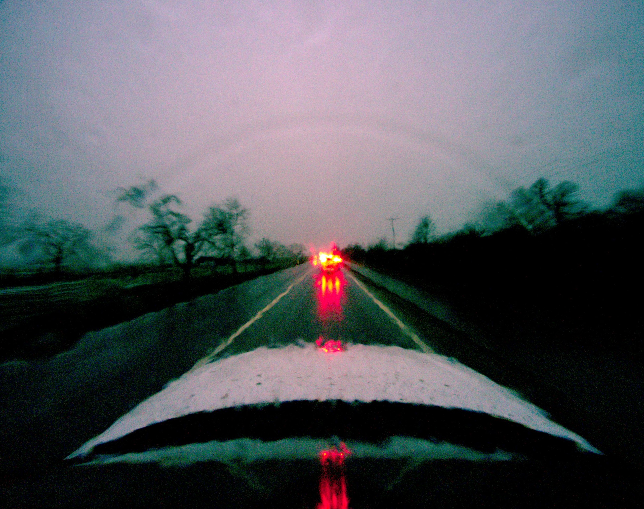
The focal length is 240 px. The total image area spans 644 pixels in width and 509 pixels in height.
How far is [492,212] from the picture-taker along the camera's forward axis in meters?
9.24

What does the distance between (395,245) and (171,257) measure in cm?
2301

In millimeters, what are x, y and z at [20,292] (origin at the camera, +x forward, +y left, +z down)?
(22414, 28410, 3627)

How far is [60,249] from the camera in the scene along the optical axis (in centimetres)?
3736

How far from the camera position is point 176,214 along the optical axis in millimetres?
23073

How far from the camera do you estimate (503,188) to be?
978 cm

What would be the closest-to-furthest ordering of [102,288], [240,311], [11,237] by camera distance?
[240,311] → [11,237] → [102,288]

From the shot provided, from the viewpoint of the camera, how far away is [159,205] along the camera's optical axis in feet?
78.5

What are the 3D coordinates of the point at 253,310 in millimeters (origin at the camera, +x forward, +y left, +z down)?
(6696, 2028, 1574)

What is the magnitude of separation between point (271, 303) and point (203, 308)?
2.06m

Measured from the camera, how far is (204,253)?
25.8m

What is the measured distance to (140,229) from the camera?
76.5 feet

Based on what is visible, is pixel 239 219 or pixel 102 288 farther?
pixel 239 219

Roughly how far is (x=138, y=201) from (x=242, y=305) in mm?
22419

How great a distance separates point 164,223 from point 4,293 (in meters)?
14.8

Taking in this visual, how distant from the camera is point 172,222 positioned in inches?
950

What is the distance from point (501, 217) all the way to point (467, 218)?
46.9 inches

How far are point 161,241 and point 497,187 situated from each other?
1062 inches

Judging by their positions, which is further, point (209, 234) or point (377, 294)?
point (209, 234)

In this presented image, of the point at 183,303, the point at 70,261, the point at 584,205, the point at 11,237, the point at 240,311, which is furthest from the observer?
the point at 70,261

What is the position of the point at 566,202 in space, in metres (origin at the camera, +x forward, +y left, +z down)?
(49.07, -48.89, -10.05)

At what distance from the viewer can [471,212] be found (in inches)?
404

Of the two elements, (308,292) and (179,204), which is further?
(179,204)
